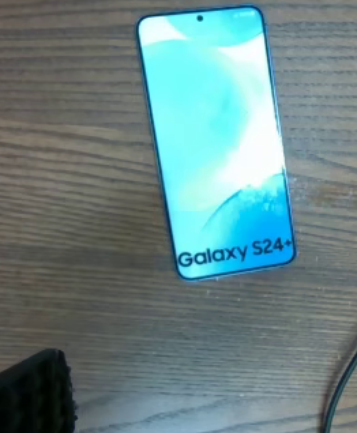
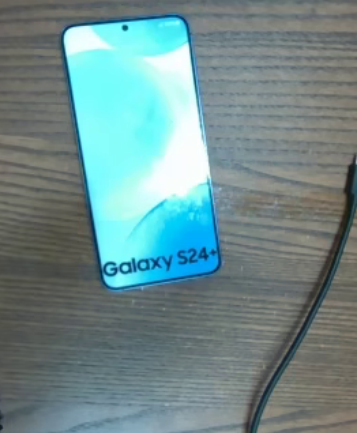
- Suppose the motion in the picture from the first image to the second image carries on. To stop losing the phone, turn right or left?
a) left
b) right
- a
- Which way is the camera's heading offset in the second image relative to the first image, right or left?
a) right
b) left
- a
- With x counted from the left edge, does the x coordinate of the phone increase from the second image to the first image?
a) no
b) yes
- b
